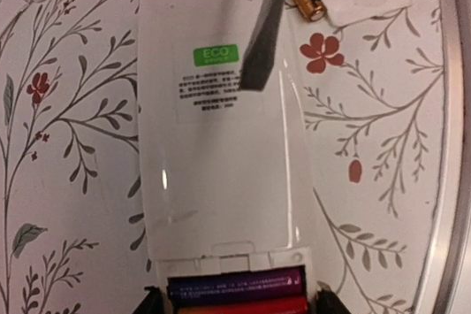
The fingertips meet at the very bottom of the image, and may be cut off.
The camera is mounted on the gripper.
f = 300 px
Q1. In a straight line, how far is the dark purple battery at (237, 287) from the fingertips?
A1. 10 mm

